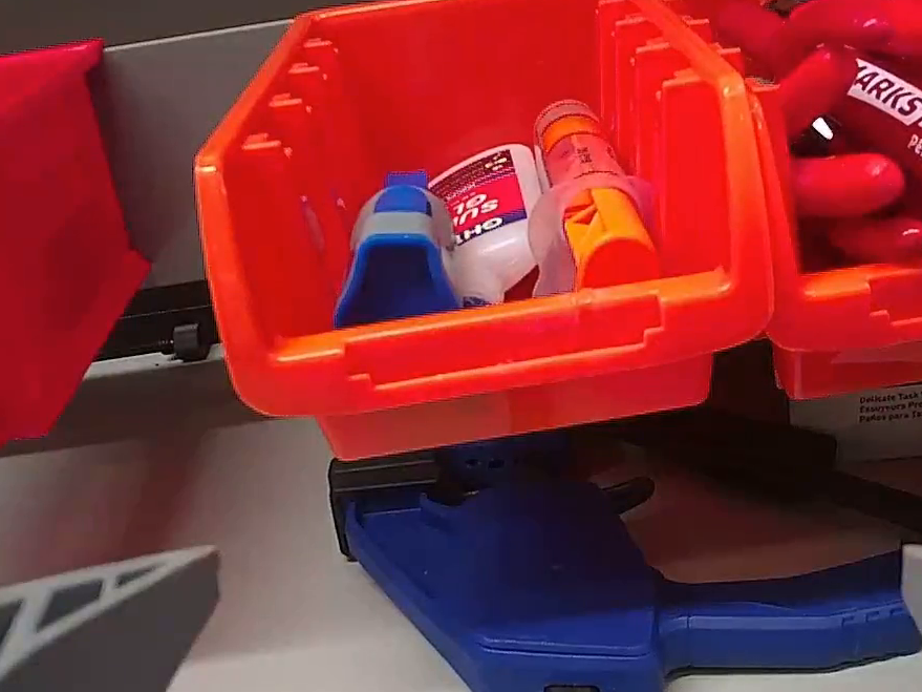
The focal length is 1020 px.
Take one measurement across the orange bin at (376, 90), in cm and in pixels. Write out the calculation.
True size ≈ 10.2 cm
Edges: (205, 255), (762, 170)
Size in the image = √((762 - 205)² + (255 - 170)²) = 563 px
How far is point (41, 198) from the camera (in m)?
0.260
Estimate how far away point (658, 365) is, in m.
0.196
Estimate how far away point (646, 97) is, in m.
0.232
